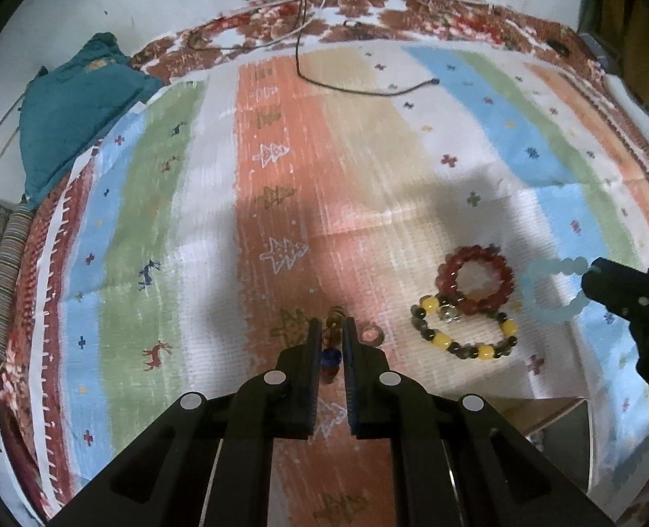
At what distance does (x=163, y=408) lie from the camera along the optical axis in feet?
0.597

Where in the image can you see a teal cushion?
(72, 104)

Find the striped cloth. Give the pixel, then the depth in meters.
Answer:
(371, 170), 0.263 meters

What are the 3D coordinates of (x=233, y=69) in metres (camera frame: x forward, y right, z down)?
(0.388, -0.174, -0.363)

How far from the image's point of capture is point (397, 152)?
0.270 metres

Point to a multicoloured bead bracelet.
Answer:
(332,356)

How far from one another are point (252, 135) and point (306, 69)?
0.593 feet

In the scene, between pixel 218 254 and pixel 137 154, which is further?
pixel 137 154

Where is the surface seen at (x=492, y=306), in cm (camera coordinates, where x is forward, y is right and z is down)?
(19.7, 14.3, 3.7)

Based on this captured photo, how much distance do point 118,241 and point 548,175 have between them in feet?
1.780

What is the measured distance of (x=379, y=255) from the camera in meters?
0.226

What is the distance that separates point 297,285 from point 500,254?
18.9cm

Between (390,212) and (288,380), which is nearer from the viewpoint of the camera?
(288,380)

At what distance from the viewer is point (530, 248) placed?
212 millimetres

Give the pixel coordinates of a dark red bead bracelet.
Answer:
(476,277)

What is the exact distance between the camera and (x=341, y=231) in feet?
0.778

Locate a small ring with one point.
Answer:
(371, 335)

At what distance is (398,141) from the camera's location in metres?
0.277

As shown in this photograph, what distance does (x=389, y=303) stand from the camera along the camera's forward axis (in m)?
0.208

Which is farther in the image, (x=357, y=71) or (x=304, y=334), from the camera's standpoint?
(x=357, y=71)

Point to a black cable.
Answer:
(348,90)

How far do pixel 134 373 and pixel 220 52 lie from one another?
630 millimetres

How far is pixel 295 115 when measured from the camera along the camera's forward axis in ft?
1.011
